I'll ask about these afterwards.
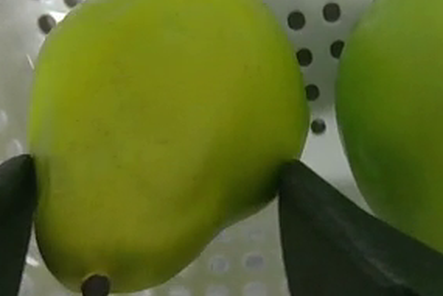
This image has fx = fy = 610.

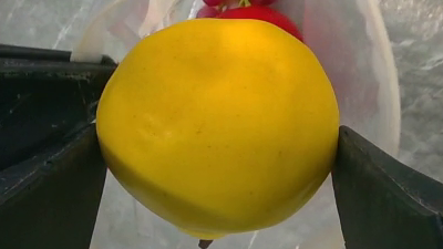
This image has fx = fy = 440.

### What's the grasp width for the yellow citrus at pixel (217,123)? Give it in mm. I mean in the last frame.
69 mm

